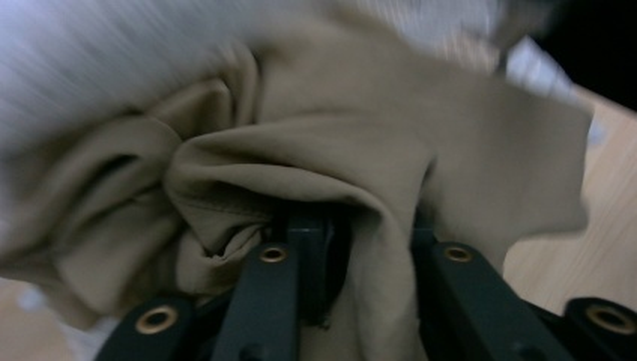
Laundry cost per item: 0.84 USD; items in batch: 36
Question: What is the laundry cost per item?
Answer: The laundry cost per item is 0.84 USD.

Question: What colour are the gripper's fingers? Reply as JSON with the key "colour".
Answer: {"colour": "black"}

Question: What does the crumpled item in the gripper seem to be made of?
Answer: It seems to be made of soft woven fabric.

Question: What's the camera's distance to the surface at x=123, y=172? Use inches. Round it. Digits only.
Answer: 3

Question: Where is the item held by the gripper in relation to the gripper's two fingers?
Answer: between the fingers

Question: At what distance from the camera does the surface at x=211, y=241 appear? Use inches. Round it. Digits only.
Answer: 3

